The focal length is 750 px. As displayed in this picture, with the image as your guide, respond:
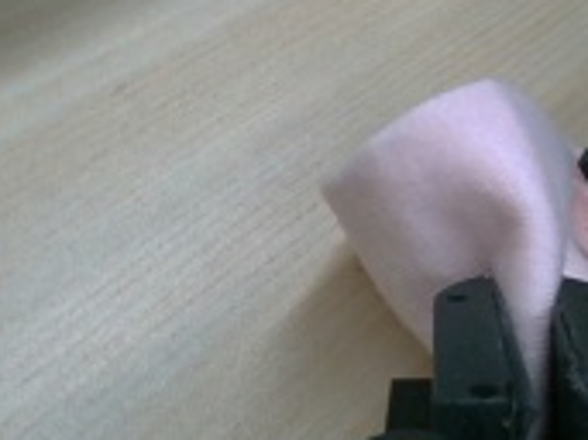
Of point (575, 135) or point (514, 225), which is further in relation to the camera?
point (575, 135)

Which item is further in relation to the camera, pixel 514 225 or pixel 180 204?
pixel 180 204

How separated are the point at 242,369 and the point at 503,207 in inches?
2.52

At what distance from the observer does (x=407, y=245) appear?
0.351 feet

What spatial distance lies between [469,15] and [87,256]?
0.363 ft

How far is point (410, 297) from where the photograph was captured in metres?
0.122

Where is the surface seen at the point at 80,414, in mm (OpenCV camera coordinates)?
(-34, 32, 131)

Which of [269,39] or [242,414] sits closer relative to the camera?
[242,414]

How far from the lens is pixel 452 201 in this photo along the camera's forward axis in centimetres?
9.7

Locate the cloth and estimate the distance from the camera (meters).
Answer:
(455,201), 0.097 meters

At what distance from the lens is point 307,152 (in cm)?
16.3

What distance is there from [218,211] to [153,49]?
0.127ft

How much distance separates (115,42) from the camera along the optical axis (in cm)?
16.6

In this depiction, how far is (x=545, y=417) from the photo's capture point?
8.8 cm

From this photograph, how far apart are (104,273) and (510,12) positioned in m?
0.122

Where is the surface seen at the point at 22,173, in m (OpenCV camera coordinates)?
(-0.047, -0.008, 0.149)

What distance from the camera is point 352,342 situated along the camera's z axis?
5.69 inches

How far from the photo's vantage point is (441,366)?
80mm
